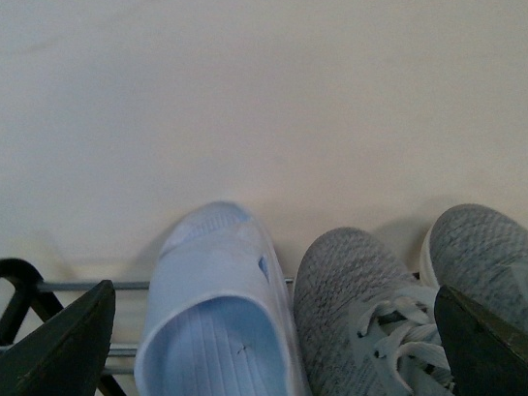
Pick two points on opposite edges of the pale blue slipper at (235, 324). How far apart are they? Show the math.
Actual size ≈ 9.0 cm
Endpoints: (139, 348), (290, 312)
Size in pixels = √((290 − 139)² + (348 − 312)²) = 155 px
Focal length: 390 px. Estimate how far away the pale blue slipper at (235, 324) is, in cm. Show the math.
Distance = focal length × actual size / size in pixels = 390 × 9.0 / 155 = 22.6 cm
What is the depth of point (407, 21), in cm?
22.1
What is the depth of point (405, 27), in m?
0.223
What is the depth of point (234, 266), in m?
0.225
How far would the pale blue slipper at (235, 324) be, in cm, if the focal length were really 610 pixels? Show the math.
Distance = focal length × actual size / size in pixels = 610 × 9.0 / 155 = 35.4 cm
